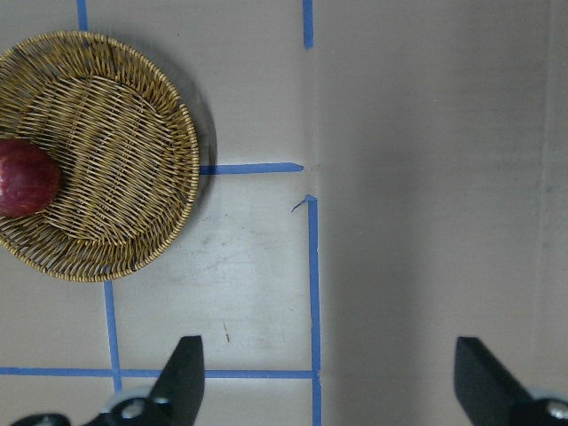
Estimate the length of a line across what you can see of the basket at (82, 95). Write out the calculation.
Physical size ≈ 24.3 cm
Opposite edges: (99, 35), (99, 280)
Apparent size = 280 - 35 = 245 px
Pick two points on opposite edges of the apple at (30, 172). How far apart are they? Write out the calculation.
Physical size ≈ 7.1 cm
Opposite edges: (30, 143), (30, 214)
Apparent size = 214 - 143 = 71 px
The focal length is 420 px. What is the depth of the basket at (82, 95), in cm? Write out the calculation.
Distance from the camera = focal length × physical size / apparent size = 420 × 24.3 / 245 = 41.7 cm
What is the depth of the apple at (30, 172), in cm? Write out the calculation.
Distance from the camera = focal length × physical size / apparent size = 420 × 7.1 / 71 = 42.0 cm
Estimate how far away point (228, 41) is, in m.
0.42
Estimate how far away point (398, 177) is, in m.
0.43
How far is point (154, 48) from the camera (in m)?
0.42
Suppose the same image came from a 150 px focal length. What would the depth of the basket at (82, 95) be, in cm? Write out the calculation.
Distance from the camera = focal length × physical size / apparent size = 150 × 24.3 / 245 = 14.9 cm
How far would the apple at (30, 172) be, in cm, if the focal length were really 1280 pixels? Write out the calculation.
Distance from the camera = focal length × physical size / apparent size = 1280 × 7.1 / 71 = 128.0 cm
